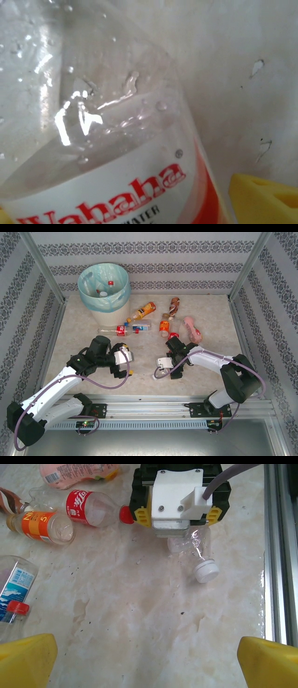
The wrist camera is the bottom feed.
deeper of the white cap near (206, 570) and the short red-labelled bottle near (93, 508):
the short red-labelled bottle
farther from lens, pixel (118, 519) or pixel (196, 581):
pixel (118, 519)
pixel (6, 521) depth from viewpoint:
387 millimetres
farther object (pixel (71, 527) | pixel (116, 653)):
pixel (71, 527)
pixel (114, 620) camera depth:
286 millimetres
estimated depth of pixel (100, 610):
300 millimetres
